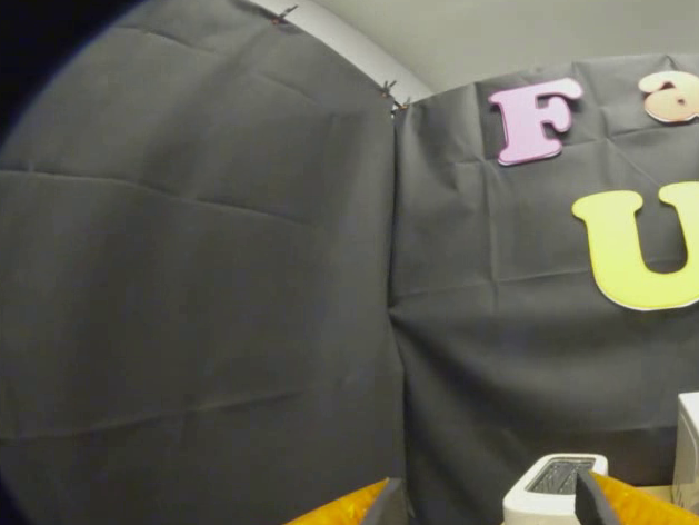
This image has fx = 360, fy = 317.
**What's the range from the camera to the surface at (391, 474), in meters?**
0.719 meters

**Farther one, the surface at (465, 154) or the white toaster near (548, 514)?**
the surface at (465, 154)

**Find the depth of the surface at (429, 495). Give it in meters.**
0.777 meters

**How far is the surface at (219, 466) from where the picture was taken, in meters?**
0.511 meters

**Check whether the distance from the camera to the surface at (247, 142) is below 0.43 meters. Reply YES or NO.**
NO

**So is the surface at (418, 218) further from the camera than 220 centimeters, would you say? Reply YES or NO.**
NO

